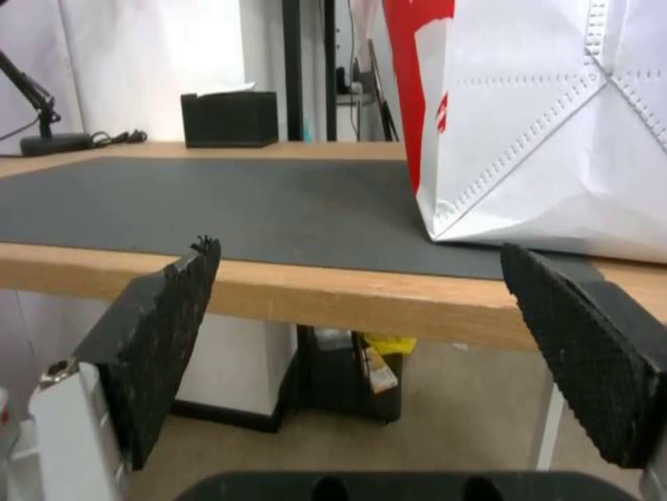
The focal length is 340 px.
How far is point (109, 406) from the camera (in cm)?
7.2
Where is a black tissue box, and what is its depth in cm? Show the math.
Pixel: (230, 119)
Endpoints: (183, 120), (277, 118)
Apparent size = √((277 − 183)² + (120 − 118)²) = 94 px
Physical size ≈ 22.5 cm
Depth = focal length × physical size ÷ apparent size = 340 × 22.5 ÷ 94 = 81.4 cm
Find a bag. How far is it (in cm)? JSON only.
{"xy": [533, 99], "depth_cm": 22.2}
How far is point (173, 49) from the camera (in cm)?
91.0
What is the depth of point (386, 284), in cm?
21.9
